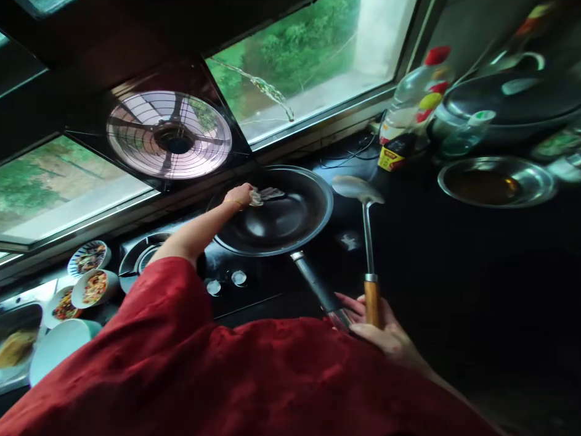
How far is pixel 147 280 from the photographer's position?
20.2 centimetres

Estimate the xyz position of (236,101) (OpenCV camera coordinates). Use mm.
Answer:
(-994, -2847, 3406)

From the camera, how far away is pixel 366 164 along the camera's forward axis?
2.339 ft

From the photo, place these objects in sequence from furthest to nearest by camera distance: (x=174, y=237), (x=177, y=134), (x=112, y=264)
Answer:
(x=112, y=264) → (x=177, y=134) → (x=174, y=237)

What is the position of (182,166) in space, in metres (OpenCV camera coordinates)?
(-0.320, -0.205, 0.526)

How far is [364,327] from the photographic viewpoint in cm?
28.3

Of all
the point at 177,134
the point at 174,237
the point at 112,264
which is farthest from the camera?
the point at 112,264

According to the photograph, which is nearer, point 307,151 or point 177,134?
point 177,134

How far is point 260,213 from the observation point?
618mm

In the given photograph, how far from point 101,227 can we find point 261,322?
86.2 centimetres

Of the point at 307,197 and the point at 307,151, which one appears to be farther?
the point at 307,151

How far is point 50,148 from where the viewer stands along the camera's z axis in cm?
487.5

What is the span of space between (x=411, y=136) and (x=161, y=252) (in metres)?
0.64

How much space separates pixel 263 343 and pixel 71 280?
96.3 centimetres

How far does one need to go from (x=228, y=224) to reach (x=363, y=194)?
0.31 metres

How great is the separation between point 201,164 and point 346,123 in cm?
51.0

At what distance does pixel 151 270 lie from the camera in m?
0.22

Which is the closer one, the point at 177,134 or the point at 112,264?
the point at 177,134

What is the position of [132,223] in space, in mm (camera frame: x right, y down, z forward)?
(-635, 29, 679)

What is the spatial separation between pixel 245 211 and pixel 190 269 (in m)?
0.32

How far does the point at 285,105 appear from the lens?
54.2 centimetres

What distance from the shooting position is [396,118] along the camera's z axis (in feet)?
1.88

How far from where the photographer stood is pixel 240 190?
1.530 feet
